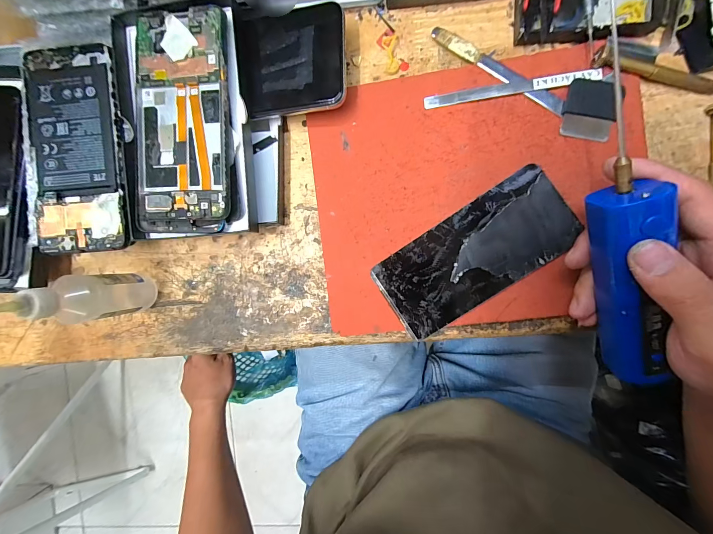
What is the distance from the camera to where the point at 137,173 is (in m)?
0.24

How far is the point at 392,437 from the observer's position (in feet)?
1.13

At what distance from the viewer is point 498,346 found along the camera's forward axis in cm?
43.2

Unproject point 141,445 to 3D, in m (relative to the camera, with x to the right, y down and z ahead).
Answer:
(-0.723, 0.601, 1.035)

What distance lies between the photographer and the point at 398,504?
0.29 meters

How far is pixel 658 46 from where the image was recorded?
0.756ft

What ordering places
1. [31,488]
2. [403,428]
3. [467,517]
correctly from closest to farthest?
[467,517] → [403,428] → [31,488]

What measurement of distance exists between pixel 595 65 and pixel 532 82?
0.141 ft

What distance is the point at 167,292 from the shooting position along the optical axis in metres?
0.28

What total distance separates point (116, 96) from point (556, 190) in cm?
34.8

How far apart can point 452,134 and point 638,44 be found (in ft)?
0.49

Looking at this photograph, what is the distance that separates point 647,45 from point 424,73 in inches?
6.46

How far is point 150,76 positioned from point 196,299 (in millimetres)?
179

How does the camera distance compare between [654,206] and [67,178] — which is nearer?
[654,206]

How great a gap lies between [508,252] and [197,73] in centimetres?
27.2

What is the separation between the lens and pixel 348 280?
0.26m

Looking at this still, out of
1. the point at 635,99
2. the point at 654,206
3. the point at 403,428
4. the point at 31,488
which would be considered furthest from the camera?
the point at 31,488

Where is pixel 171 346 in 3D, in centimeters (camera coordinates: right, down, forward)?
(-16.7, 7.1, 27.8)

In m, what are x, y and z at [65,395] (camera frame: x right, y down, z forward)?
(-1.026, 0.454, 1.085)

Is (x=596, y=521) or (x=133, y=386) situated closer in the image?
(x=596, y=521)

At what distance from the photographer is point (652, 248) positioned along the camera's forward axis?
0.16 metres

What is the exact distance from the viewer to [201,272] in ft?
0.90

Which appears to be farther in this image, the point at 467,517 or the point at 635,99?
the point at 467,517
